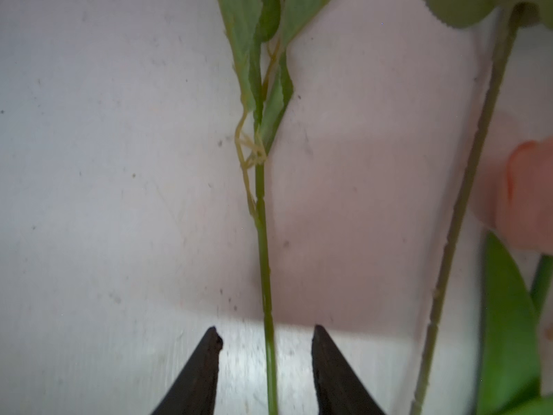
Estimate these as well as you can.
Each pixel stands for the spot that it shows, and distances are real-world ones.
**For the log: distance between point (184,225) and point (261,116)?**
7.1 cm

**Find the distance between point (16,166) and point (266,131).**
15.7 cm

**Let me know the depth of point (261,116).**
12.3 cm

**What's the distance from my viewpoint to point (16,166)?**
13.5 cm

**Distance between point (5,224) and point (354,157) please**
21.4 cm

**Determine whether point (5,224) is located at a distance greater than 6 cm from the camera.**
Yep

